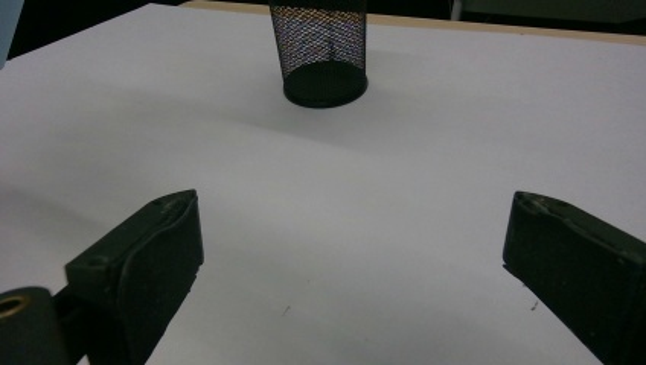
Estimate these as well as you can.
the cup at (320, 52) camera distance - 10.5 inches
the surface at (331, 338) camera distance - 6.2 inches
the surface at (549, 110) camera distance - 10.6 inches
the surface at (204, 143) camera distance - 10.9 inches
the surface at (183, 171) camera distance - 10.0 inches
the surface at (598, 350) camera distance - 2.7 inches
